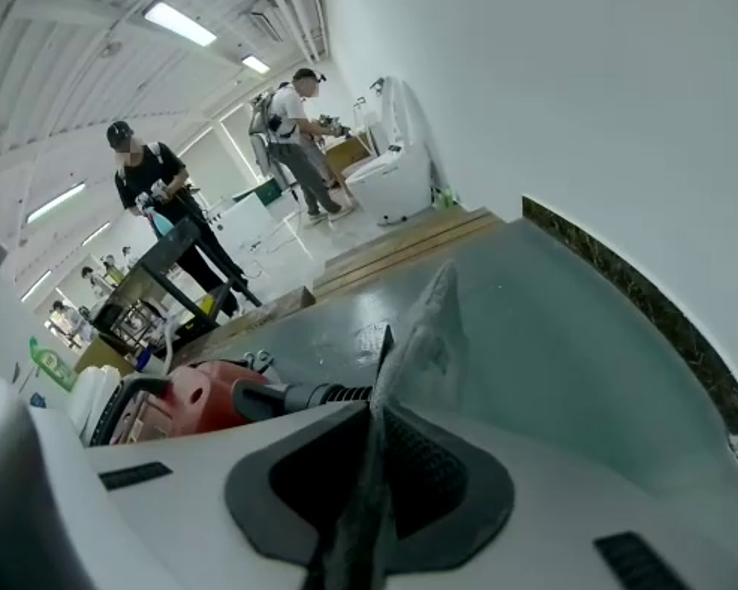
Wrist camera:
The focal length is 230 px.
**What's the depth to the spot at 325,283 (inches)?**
roughly 46.7 in

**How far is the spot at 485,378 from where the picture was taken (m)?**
roughly 0.439 m

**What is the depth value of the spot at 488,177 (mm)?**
roughly 878 mm

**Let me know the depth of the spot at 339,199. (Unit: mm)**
roughly 2833 mm

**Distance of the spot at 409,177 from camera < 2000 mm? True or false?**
true

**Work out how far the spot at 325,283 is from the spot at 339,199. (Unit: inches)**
roughly 80.4 in

